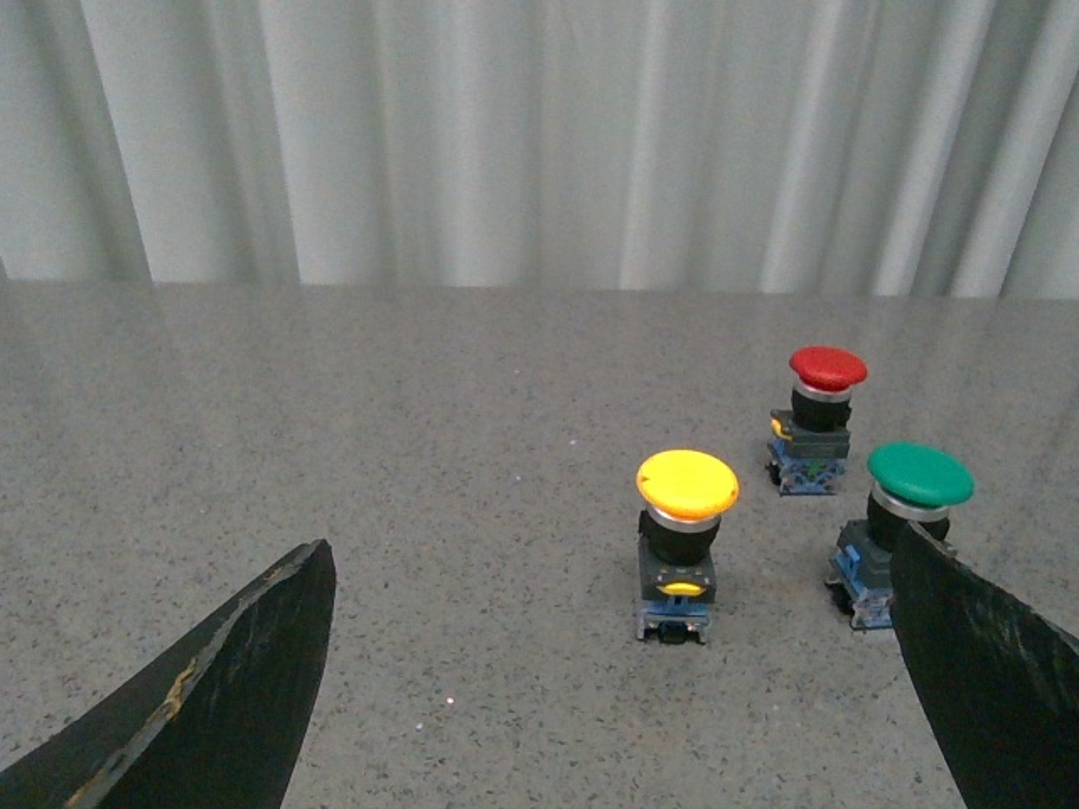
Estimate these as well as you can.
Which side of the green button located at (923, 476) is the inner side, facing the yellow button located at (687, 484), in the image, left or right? Left.
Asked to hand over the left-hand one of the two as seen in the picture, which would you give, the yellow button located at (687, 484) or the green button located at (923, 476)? The yellow button.
